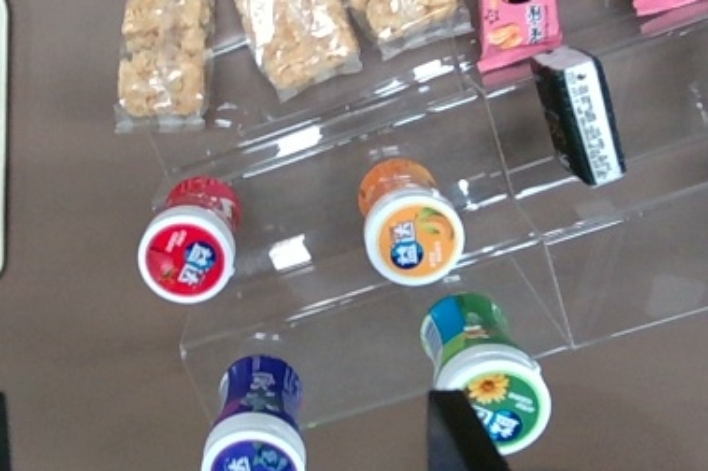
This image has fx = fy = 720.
How far left or right should I steer the arm to line up with the green gum? (Unit: centimetres)
Right by 11.7 cm
Estimate how far from the lens the blue-lidded bottle is. (Unit: centimetres)
36.6 cm
Determine the left-right offset of the blue-lidded bottle from the fingertips. (Unit: centimetres)
Right by 0.2 cm
Is it an upward or downward move in the gripper's image to point at the blue-lidded bottle?
Down
Advance the TCP 11 cm along its approach direction: would it remain short of the green gum? Return a boolean.
True
